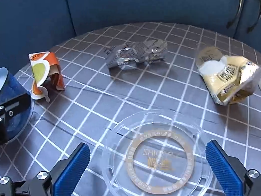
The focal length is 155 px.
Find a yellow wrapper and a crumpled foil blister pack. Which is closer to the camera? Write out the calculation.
Yellow wrapper: pixel (228, 77), depth: about 14.7 cm
Crumpled foil blister pack: pixel (135, 53), depth: about 17.1 cm
Compare the depths: 14.7 < 17.1
Answer: yellow wrapper
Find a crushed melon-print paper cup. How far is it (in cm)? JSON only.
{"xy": [45, 72], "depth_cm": 13.6}
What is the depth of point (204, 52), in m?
0.189
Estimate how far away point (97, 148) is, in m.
0.127
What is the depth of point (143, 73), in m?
0.184
